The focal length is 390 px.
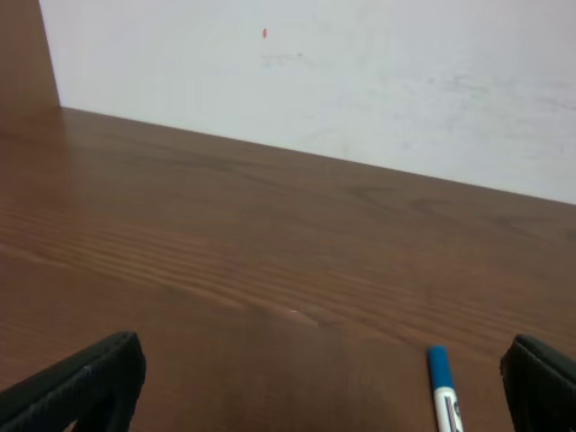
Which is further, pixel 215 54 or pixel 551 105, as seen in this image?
pixel 215 54

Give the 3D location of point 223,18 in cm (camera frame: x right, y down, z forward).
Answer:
(-9.2, -28.5, 57.1)

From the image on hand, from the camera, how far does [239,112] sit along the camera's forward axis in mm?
636

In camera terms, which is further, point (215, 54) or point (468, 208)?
point (215, 54)

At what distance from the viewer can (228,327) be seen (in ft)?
1.034

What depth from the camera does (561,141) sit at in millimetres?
526

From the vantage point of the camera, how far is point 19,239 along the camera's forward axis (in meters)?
0.393

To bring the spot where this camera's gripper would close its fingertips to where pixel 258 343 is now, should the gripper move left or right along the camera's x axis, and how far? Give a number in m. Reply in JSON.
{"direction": "left", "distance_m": 0.029}

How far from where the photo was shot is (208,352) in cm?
29.3

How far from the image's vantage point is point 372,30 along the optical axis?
525 millimetres

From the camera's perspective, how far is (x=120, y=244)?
15.71 inches

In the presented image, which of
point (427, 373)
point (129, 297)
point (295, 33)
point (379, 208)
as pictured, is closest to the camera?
point (427, 373)

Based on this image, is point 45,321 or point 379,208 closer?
point 45,321

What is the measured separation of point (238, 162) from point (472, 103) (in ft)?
1.148

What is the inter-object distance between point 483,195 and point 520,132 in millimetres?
103

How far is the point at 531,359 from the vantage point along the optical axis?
79 millimetres

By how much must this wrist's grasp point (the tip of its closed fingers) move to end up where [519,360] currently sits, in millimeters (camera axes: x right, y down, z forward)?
(45, -1, -11)

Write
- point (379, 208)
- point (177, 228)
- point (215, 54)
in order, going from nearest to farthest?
1. point (177, 228)
2. point (379, 208)
3. point (215, 54)

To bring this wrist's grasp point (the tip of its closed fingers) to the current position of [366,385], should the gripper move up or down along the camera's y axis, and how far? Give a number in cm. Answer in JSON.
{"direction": "down", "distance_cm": 8.8}

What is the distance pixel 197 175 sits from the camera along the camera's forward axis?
0.540m

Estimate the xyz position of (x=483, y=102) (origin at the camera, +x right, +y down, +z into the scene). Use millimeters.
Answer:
(277, -161, 530)

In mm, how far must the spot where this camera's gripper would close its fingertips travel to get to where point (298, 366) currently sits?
207

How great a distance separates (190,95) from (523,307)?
0.558 metres

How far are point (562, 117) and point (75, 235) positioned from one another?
0.625 meters

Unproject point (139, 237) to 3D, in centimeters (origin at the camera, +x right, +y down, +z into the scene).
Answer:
(-15.0, 2.1, 41.1)

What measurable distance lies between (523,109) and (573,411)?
22.25 inches

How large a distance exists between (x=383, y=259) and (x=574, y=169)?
36.8 centimetres
